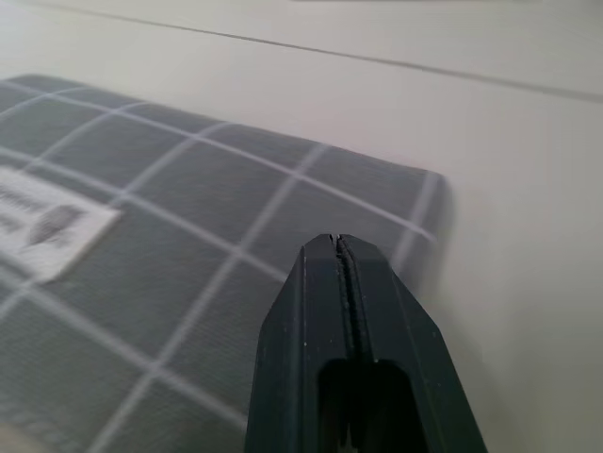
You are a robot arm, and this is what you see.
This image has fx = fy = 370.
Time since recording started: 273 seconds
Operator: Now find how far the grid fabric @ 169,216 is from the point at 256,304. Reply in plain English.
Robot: Roughly 41 mm.
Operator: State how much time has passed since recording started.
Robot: 273 seconds
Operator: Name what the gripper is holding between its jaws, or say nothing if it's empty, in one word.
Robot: Nothing
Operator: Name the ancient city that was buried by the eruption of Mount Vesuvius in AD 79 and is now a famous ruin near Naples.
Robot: The city was Pompeii.
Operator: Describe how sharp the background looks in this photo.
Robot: The background is blurry and out of focus.
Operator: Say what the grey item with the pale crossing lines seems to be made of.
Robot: Fabric
